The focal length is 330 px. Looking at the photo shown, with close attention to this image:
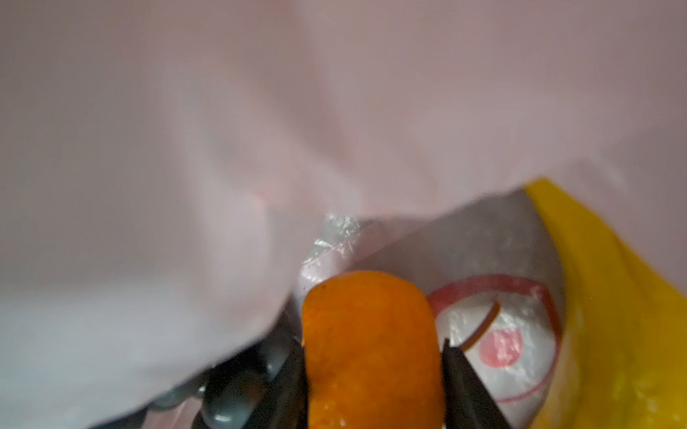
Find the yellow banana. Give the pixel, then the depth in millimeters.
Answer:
(621, 350), 83 millimeters

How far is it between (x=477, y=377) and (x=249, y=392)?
7.3cm

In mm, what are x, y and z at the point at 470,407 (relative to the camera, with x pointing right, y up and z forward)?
(27, -38, 73)

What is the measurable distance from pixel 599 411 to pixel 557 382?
16mm

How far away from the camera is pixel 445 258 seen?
0.12 m

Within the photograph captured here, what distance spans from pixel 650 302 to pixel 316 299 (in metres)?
0.09

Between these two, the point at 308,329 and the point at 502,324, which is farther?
the point at 502,324

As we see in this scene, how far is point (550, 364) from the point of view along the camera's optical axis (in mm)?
116

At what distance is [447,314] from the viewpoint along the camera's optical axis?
123mm

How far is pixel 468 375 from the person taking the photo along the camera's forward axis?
0.08m

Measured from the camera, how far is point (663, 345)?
79mm

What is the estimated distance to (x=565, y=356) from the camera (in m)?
0.10

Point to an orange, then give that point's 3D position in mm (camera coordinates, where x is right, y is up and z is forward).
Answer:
[371, 370], at (7, -35, 85)

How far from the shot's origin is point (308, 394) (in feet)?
0.29

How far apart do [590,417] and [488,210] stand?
0.193 ft

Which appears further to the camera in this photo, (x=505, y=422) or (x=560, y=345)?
(x=560, y=345)

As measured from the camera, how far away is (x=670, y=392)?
7.9 centimetres

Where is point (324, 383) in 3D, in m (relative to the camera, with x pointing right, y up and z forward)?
(-0.004, -0.039, 0.087)

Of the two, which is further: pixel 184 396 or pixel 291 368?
pixel 184 396
